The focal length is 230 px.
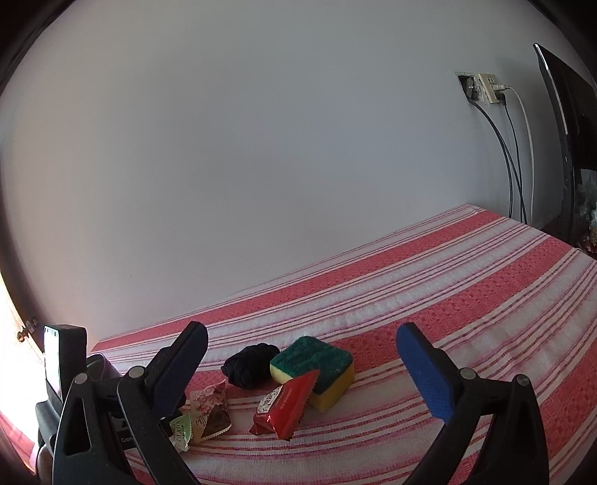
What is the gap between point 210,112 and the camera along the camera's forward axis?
321mm

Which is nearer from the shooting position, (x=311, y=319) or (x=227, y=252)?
(x=311, y=319)

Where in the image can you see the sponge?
(316,364)

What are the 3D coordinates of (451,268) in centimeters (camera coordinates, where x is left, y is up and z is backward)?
(-18.7, -1.5, -24.2)

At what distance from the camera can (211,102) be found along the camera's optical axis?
314 millimetres

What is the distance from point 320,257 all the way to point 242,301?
6.44 inches

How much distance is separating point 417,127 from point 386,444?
18.18 inches

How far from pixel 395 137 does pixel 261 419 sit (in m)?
0.44

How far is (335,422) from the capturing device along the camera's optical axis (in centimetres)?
14.0

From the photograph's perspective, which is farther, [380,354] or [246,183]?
[246,183]

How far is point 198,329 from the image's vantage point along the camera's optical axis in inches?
3.65

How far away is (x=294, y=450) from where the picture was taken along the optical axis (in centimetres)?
12.7

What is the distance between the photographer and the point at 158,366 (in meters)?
0.06

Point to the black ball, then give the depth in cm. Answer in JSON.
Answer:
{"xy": [250, 363], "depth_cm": 19.9}

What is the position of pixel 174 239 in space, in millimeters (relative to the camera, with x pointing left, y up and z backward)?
(246, 32, -404)

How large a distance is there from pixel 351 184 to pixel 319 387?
0.33m

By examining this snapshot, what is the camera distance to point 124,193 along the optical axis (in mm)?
362

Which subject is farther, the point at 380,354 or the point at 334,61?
the point at 334,61

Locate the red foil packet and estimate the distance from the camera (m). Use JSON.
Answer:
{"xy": [285, 406], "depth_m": 0.125}

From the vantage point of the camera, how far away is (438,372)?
6.2 cm
